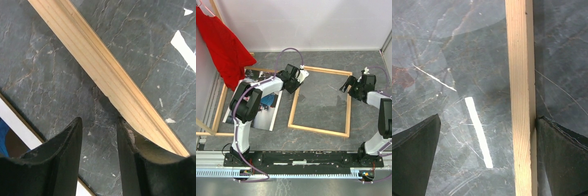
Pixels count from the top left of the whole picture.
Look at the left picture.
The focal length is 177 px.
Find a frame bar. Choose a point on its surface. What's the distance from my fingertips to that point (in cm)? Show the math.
Where the fingertips would meet: at (98, 120), depth ≈ 14.9 cm
Frame bar: at (105, 69), depth ≈ 13.0 cm
Ahead = object depth - fingertip depth = 13.0 - 14.9 = -1.9 cm
Right of the fingertips ≈ 0.5 cm
Down from the fingertips ≈ -4.0 cm
Total distance = sqrt(ahead^2 + right^2 + down^2) = sqrt((-1.9)^2 + 0.5^2 + (-4.0)^2) = 4.5 cm
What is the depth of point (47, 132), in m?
0.169
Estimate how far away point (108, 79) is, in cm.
13.1
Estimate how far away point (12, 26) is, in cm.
14.4
